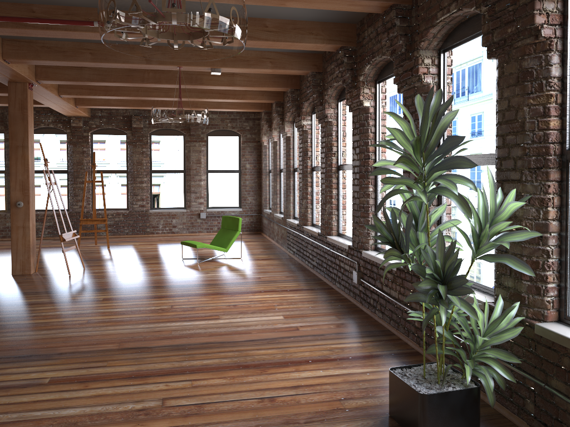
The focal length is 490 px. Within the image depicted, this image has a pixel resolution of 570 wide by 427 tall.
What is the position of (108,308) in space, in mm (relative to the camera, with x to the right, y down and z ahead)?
(-2112, 1411, 5911)

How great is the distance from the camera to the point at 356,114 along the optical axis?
19.7 feet

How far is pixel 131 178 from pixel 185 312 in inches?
311

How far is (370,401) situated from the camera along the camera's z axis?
3.45m

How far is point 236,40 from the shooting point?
9.80 ft

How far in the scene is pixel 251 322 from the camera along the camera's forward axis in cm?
533

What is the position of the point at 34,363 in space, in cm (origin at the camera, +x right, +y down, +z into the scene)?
(-212, 146, 418)

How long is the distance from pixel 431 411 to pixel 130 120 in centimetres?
1144

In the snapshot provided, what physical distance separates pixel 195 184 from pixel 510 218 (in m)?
10.7

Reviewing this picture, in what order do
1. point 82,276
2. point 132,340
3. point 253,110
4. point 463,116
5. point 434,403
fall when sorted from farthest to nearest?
point 253,110
point 82,276
point 132,340
point 463,116
point 434,403

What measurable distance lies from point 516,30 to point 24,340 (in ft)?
16.2

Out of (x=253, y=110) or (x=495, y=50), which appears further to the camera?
(x=253, y=110)

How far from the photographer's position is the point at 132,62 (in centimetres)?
677

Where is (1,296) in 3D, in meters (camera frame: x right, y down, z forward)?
(-3.75, 1.40, 6.54)

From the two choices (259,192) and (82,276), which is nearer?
(82,276)

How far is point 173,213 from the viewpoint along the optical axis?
13.1 meters

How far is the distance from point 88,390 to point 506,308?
119 inches

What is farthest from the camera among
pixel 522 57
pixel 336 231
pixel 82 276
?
pixel 82 276

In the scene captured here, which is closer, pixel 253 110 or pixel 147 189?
pixel 253 110

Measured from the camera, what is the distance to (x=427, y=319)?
2842 mm

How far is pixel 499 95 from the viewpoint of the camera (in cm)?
329

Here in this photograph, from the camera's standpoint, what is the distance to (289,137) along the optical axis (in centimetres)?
1014

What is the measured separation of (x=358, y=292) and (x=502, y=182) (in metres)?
3.05
